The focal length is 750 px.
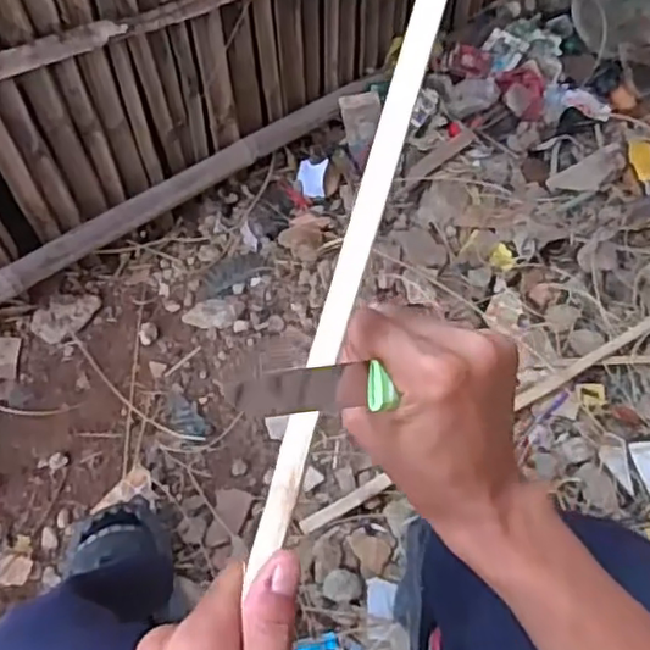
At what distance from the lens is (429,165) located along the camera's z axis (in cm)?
136.0

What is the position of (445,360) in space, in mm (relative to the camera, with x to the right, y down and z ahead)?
(55, 14, 342)

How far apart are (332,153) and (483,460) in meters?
1.084

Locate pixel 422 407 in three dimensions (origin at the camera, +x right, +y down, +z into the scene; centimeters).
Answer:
(4.5, 3.6, 34.6)

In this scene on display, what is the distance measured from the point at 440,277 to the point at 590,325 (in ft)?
0.796

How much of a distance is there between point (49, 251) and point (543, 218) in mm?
808

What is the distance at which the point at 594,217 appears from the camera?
1.259 meters

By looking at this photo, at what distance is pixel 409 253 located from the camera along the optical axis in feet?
4.083

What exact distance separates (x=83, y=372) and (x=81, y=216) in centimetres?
24.8

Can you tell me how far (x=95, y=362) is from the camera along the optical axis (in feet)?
3.921

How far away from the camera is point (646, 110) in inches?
54.78

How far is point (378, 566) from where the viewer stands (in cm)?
100.8

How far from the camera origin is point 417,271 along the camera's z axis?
1.220 meters

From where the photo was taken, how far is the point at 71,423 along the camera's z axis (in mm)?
1139

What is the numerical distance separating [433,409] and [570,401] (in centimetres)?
83.7

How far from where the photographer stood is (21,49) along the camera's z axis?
3.098ft

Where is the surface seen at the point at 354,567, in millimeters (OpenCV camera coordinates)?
(40, 310, 1009)
